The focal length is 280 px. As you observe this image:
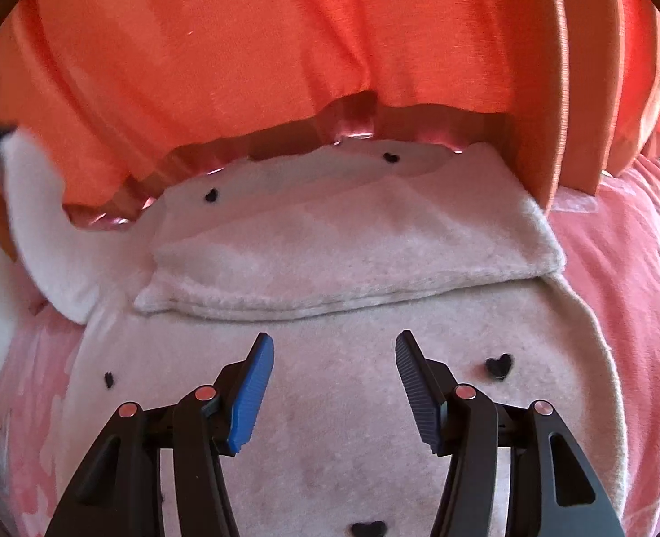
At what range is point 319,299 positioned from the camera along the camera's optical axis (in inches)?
7.23

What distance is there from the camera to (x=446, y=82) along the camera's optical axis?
220 millimetres

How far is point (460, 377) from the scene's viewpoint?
0.460 feet

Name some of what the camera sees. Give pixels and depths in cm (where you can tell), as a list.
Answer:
- pink bedsheet [623,291]
- small fuzzy white sweater [341,417]: 14.0 cm
- orange curtain [288,66]: 23.7 cm

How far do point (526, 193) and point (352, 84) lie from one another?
217 mm

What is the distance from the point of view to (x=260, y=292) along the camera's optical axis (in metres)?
0.188

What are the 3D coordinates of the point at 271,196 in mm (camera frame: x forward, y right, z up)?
(281, -61, 76)

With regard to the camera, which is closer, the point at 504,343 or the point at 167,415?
the point at 167,415

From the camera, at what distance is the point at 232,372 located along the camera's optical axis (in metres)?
0.088

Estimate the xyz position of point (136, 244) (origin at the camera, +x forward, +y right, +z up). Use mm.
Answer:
(292, -248, 31)

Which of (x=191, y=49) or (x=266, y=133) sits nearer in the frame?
(x=191, y=49)

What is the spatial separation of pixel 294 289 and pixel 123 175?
35.2 centimetres

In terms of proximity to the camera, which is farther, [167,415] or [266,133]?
[266,133]

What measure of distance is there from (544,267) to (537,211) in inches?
2.33

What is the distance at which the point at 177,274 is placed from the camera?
22.5 cm

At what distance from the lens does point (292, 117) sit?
29.4 centimetres

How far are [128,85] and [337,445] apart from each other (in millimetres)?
413

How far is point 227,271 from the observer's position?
0.210 metres
